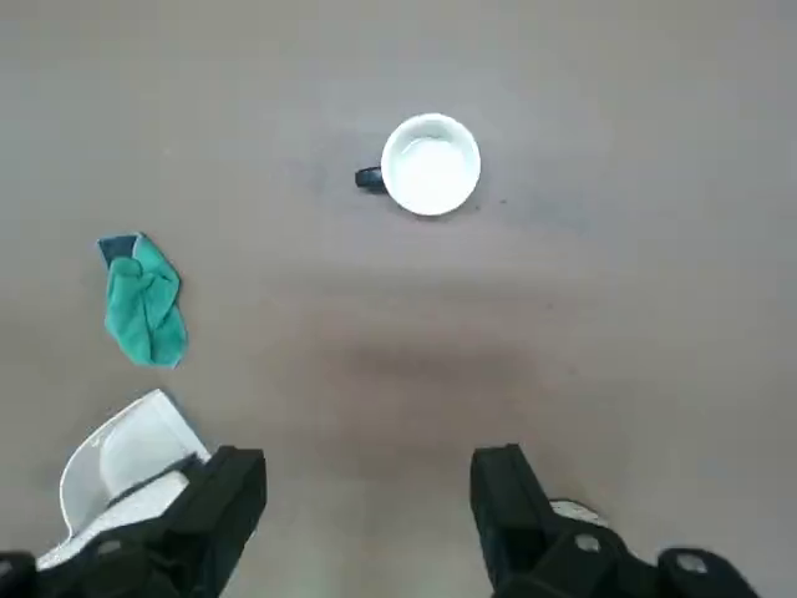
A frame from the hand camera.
(1) depth of the cloth at (145, 302)
Tell me briefly.
Solution: Roughly 0.562 m.
(2) If you measured the cloth at (145, 302) with a tape, what would you get along its longest side? Tell me briefly.
Solution: Roughly 0.157 m.
